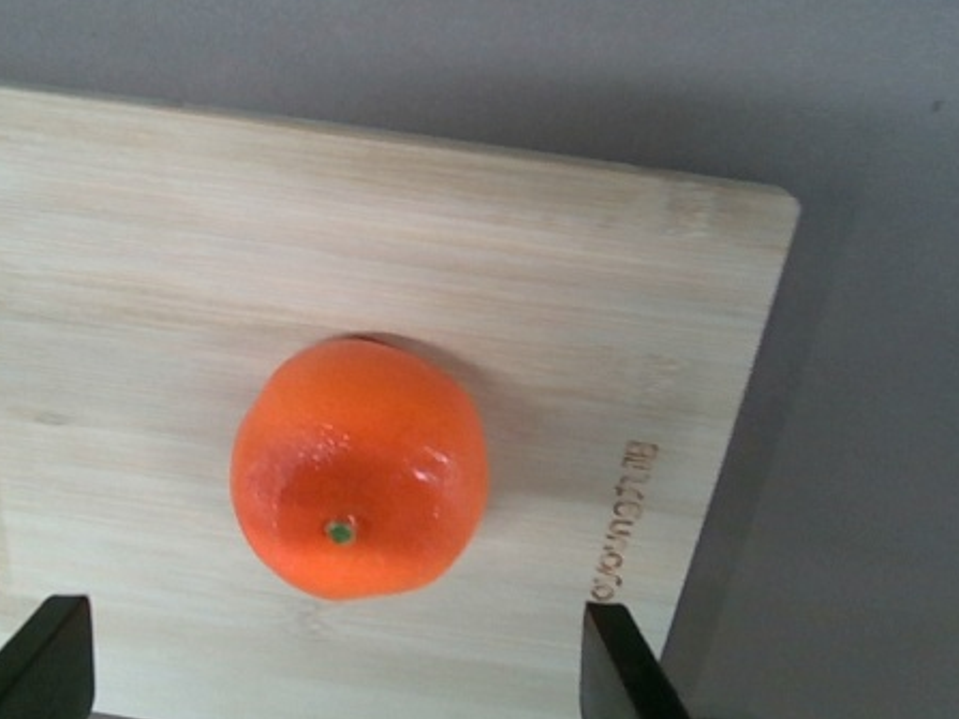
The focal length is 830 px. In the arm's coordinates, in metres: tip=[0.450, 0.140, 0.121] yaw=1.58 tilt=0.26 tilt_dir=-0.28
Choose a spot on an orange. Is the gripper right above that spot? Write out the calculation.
Orange: at (357, 458)
Spot straight below the gripper: (367, 496)
Gap right in the image ≈ -0.003 m
Gap up in the image ≈ 0.011 m
Image right, in the arm's axes = (cos(yaw), sin(yaw)) = (cos(1.58), sin(1.58)) = (-0.009, 1.000)
Image up, in the arm's axes = (-sin(yaw), cos(yaw)) = (-1.000, -0.009)
Move = gap right * image right + gap up * image up = -0.003 * (-0.009, 1.000) + 0.011 * (-1.000, -0.009) = (-0.011, -0.003) m
Goal = tip + move = (0.450, 0.140) + (-0.011, -0.003) = (0.439, 0.137) m
Distance to move = sqrt((-0.011)^2 + (-0.003)^2) = 0.011 m
Lined up (within 0.02 m)? 0.011 < 0.02, so yes
